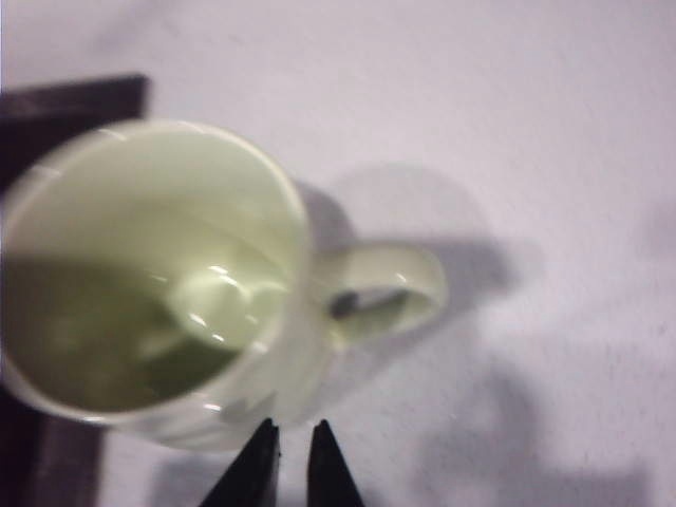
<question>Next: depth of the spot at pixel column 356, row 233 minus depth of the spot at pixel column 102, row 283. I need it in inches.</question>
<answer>2.5 inches</answer>
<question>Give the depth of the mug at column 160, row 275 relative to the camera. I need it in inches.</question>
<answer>7.6 inches</answer>
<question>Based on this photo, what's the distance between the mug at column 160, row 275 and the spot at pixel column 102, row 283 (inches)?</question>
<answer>1.1 inches</answer>
